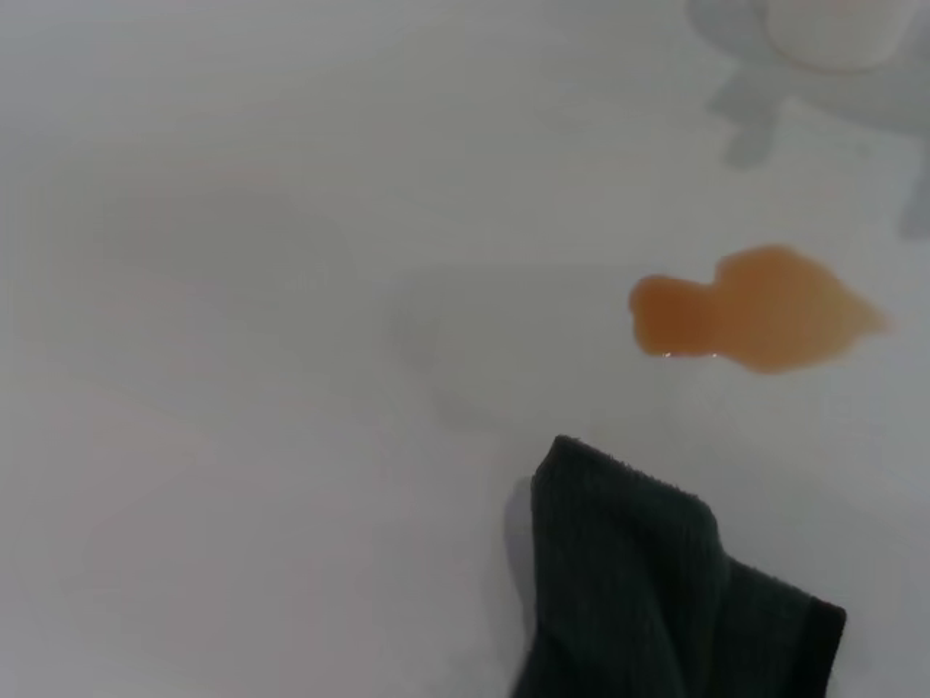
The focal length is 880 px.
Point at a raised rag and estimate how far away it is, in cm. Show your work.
Pixel: (641, 596)
Opposite edges: (535, 566), (803, 591)
Size in the image = √((803 − 535)² + (591 − 566)²) = 269 px
Physical size ≈ 6.9 cm
Depth = focal length × physical size ÷ size in the image = 880 × 6.9 ÷ 269 = 22.6 cm
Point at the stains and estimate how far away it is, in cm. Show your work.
Pixel: (763, 310)
Opposite edges: (638, 343), (851, 290)
Size in the image = √((851 − 638)² + (343 − 290)²) = 219 px
Physical size ≈ 7.6 cm
Depth = focal length × physical size ÷ size in the image = 880 × 7.6 ÷ 219 = 30.5 cm
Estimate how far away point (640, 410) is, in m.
0.27
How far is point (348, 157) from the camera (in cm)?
34.1
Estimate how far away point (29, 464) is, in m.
0.26
